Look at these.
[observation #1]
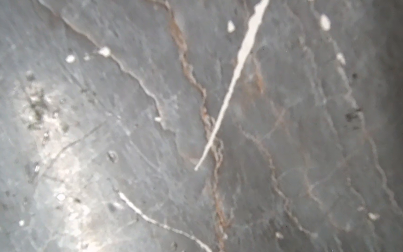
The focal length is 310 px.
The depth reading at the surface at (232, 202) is 88 millimetres.
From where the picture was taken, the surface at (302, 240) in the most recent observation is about 86 millimetres away.
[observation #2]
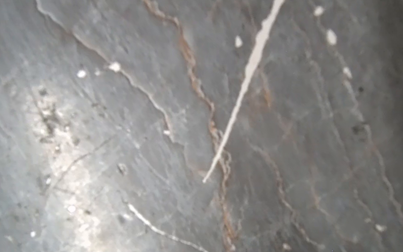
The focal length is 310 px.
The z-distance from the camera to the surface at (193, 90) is 89 millimetres.
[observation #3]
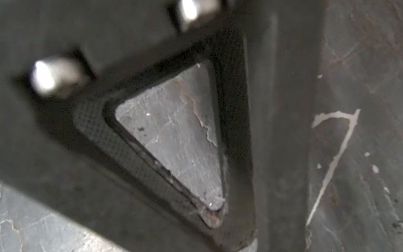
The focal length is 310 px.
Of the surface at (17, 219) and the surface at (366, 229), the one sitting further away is the surface at (17, 219).
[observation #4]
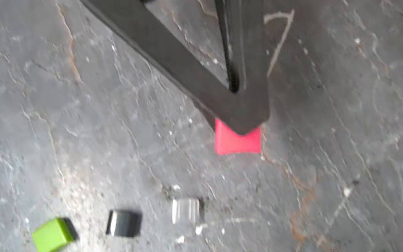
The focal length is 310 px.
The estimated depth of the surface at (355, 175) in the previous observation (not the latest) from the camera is 135 millimetres.
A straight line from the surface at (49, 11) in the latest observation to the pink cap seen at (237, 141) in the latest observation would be 179 millimetres long.
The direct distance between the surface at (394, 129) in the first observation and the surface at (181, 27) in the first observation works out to 64 millimetres.
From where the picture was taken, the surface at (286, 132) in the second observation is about 86 millimetres away.
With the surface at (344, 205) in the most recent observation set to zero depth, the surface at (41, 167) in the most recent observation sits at 31 millimetres.
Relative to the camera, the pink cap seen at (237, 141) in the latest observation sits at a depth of 128 millimetres.
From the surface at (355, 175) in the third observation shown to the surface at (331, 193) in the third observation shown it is 14 millimetres.
